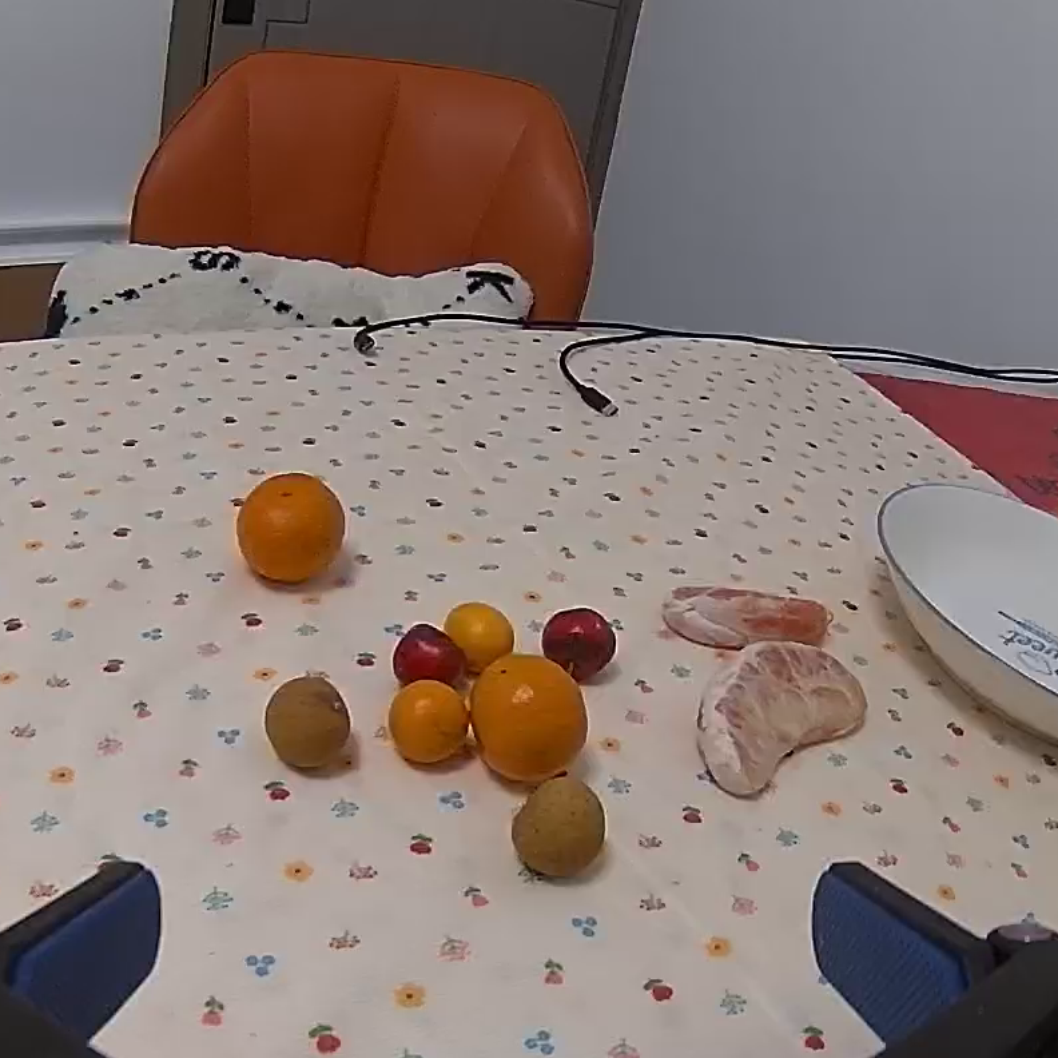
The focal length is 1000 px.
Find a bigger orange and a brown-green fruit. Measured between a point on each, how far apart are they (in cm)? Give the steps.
Bigger orange: at (289, 531), depth ≈ 36.4 cm
Brown-green fruit: at (556, 831), depth ≈ 27.5 cm
Offset across the image ≈ 13.3 cm
Depth offset = 36.4 - 27.5 = 8.9 cm
Total distance = √(offset across the image² + depth offset²) = √(13.3² + 8.9²) = 16.0 cm
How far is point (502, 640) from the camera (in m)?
0.352
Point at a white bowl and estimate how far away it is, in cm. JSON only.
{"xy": [1038, 615], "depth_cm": 46.7}
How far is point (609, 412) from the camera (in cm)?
58.3
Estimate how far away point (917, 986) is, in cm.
10.6
